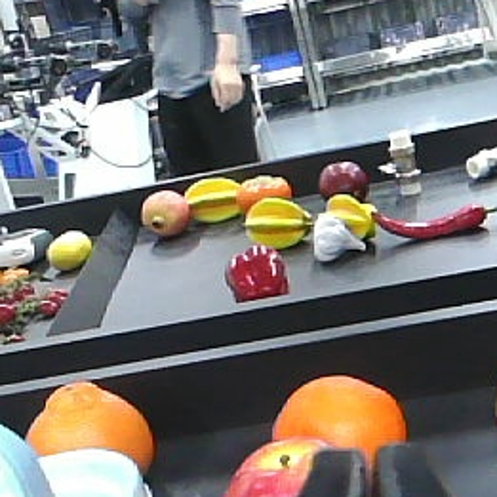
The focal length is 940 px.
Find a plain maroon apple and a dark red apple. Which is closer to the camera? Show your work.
Plain maroon apple: at (265, 482), depth: about 58.7 cm
Dark red apple: at (341, 176), depth: about 145.6 cm
Compare the depths: 58.7 < 145.6
Closer to the camera: plain maroon apple
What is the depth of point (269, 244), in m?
1.347
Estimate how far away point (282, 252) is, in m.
1.328
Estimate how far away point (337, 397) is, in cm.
67.5
